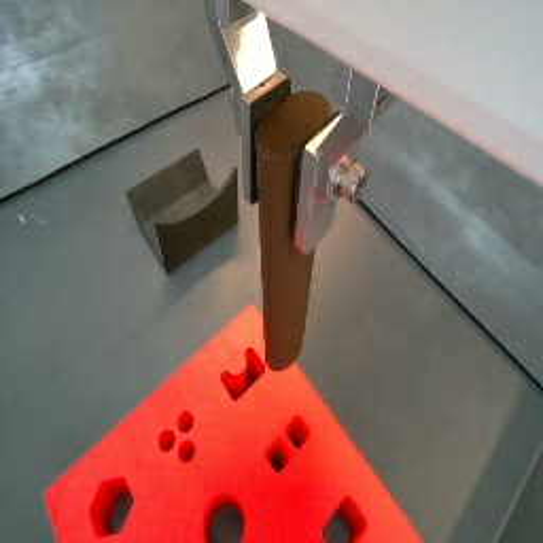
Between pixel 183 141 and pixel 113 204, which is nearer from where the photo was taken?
pixel 113 204

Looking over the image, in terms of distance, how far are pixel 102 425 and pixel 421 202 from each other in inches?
18.09

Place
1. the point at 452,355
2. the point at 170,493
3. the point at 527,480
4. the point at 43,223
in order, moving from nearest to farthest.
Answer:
the point at 170,493
the point at 527,480
the point at 452,355
the point at 43,223

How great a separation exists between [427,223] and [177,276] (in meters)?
0.35

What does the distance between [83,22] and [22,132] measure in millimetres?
158

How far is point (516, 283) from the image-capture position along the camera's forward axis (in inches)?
16.07

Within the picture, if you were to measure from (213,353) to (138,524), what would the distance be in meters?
0.13

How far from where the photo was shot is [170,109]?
598 mm

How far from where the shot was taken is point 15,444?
1.124 ft

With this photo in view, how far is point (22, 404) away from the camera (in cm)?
36.1

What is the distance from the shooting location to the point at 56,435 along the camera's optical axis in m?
0.35

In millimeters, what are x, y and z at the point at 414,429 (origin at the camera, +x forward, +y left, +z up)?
(369, -167, -131)

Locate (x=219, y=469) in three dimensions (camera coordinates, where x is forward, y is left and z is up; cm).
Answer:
(29.5, 4.1, -13.1)

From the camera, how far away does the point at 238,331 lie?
357 mm

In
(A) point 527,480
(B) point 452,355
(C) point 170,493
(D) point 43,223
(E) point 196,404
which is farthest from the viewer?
(D) point 43,223

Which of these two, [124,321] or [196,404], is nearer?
[196,404]

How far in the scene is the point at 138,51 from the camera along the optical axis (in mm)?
552

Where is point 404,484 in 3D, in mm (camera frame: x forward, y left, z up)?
(343, -145, -165)

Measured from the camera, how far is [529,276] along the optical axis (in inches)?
15.78

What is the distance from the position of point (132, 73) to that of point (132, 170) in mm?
131

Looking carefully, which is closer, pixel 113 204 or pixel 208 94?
pixel 113 204

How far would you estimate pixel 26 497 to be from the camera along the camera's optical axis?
0.32 m
